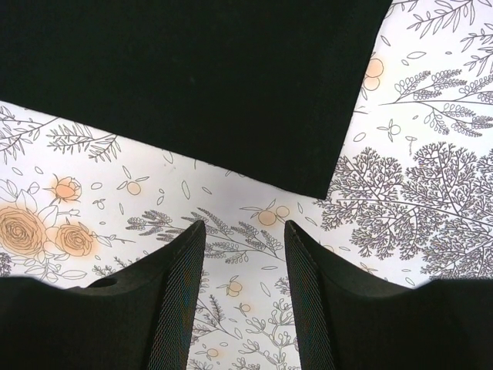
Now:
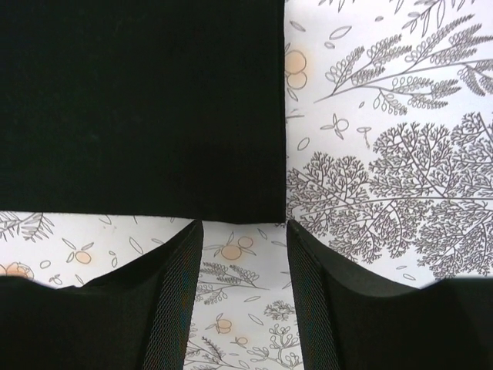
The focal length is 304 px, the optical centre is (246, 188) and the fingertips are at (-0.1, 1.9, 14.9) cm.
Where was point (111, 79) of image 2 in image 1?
[226, 37]
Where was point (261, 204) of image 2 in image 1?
[309, 179]
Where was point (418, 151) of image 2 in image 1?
[448, 169]
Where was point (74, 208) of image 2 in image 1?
[147, 139]
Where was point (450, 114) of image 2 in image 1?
[481, 144]
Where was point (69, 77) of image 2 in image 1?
[193, 25]
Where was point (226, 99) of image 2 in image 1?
[313, 81]
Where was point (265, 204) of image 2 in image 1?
[313, 180]
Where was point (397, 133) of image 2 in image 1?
[436, 149]
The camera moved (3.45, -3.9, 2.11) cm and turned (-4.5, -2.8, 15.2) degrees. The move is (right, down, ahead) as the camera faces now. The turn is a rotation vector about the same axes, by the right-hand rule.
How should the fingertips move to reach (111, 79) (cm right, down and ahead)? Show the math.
Match in image 1: (226, 37)
Lens distortion: small
Without the rotation = (226, 37) rotated by (4.5, 2.8, -15.2) degrees = (197, 16)
Disparity in x = 197 − 111 = 86 px
Pixels from centre = 197 − 246 = -49 px
Depth = (focal length × move right − pixels from centre × move ahead) ÷ disparity = (304 × 3.45 − (-49) × 2.11) ÷ 86 = (1048.8 − (-103.39)) ÷ 86 = 1152.19 ÷ 86 = 13.4 cm
Right of the camera = (x − centre x) × depth ÷ focal length = (111 − 246) × 13.4 ÷ 304 = -6.0 cm
Down from the camera = (y − centre y) × depth ÷ focal length = (79 − 188) × 13.4 ÷ 304 = -4.8 cm
Offset = (right, down, depth) − fingertips = (-6.0, -4.8, 13.4) − (-0.1, 1.9, 14.9) = (-5.9, -6.7, -1.5) cm
Between the fingers? no
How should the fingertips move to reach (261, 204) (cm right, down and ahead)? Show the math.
Match in image 1: (309, 179)
Lens distortion: small
Without the rotation = (309, 179) rotated by (4.5, 2.8, -15.2) degrees = (317, 136)
Disparity in y = 136 − 204 = -68 px
Pixels from centre = 136 − 188 = -52 px
Depth = (focal length × move down − pixels from centre × move ahead) ÷ disparity = (304 × (-3.9) − (-52) × 2.11) ÷ (-68) = (-1185.6 − (-109.72)) ÷ (-68) = -1075.88 ÷ (-68) = 15.8 cm
Right of the camera = (x − centre x) × depth ÷ focal length = (261 − 246) × 15.8 ÷ 304 = 0.8 cm
Down from the camera = (y − centre y) × depth ÷ focal length = (204 − 188) × 15.8 ÷ 304 = 0.8 cm
Offset = (right, down, depth) − fingertips = (0.8, 0.8, 15.8) − (-0.1, 1.9, 14.9) = (0.9, -1.1, 0.9) cm
Between the fingers? maybe
